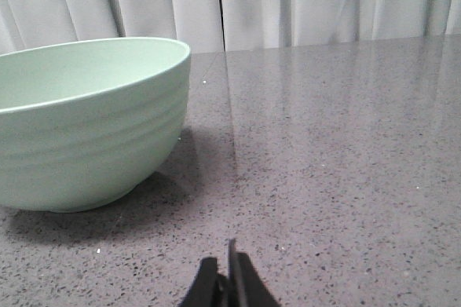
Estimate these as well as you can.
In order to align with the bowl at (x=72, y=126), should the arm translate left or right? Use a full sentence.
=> With respect to the fingers, the bowl is located on the left.
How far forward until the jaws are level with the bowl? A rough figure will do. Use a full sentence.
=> The fingertips would draw even with the bowl after a forward move of 104 mm.
